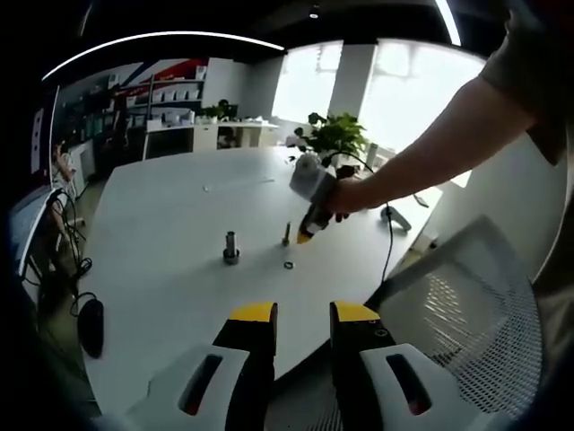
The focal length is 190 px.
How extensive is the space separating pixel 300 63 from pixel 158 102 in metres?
3.85

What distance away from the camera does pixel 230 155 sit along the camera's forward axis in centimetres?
102.0

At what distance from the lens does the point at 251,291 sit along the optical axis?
0.31 m

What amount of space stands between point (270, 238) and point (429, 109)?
8.660 feet

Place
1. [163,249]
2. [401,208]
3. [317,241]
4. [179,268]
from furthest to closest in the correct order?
[401,208], [317,241], [163,249], [179,268]

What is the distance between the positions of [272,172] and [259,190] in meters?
0.23

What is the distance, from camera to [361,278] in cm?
39.1

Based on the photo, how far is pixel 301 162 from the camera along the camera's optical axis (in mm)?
310

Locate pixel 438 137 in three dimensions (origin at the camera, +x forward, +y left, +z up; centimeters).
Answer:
(18.8, -18.3, 10.9)

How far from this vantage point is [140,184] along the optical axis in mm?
553

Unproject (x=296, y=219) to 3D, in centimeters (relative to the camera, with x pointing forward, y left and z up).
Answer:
(54.9, 1.3, -0.1)

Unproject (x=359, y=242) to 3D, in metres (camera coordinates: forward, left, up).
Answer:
(0.507, -0.161, -0.065)

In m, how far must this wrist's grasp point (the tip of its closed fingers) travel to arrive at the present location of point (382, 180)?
0.22

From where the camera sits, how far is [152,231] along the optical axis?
373 mm

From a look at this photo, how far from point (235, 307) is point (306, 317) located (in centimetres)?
11.9

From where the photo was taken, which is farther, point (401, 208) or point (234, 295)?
point (401, 208)

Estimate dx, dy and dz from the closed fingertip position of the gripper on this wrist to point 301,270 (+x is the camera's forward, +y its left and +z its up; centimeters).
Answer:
(25.9, -0.4, -5.6)

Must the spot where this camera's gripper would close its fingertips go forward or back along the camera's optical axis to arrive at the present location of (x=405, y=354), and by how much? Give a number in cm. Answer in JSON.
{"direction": "back", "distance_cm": 7.2}

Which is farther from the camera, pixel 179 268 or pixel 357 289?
pixel 357 289

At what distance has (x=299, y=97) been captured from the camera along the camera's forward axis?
137.52 inches

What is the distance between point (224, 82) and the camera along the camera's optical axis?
13.946ft

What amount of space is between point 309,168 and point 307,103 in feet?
12.60

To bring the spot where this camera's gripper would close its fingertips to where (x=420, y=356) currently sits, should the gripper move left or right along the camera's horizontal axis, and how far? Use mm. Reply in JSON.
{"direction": "right", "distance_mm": 49}

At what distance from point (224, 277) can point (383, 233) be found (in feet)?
1.61

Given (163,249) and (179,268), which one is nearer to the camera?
(179,268)

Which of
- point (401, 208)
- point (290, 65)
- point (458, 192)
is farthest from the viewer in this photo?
point (290, 65)

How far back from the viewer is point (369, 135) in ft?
8.38
